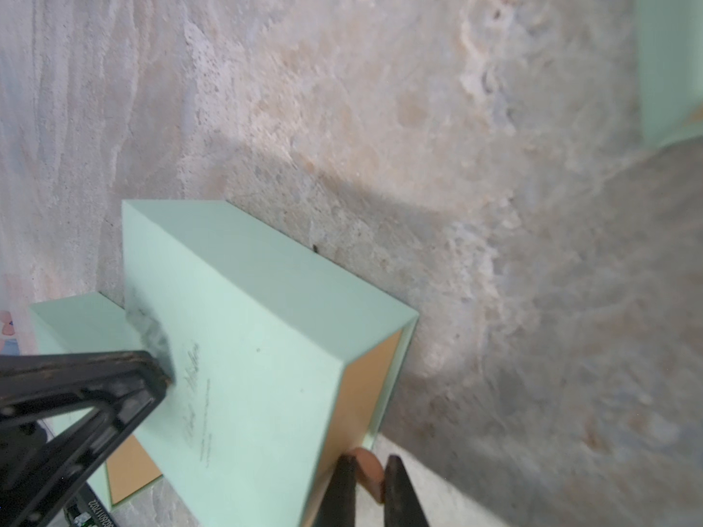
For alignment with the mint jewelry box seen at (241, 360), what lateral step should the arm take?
35 mm to the left, more or less.
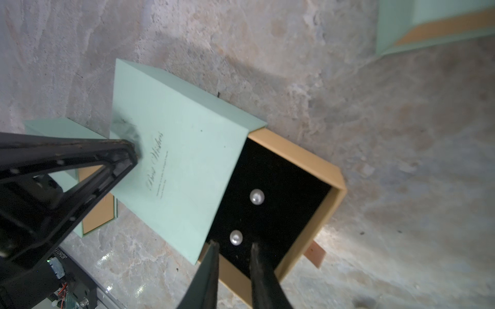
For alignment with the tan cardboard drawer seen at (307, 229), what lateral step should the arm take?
34 mm to the right, more or less.
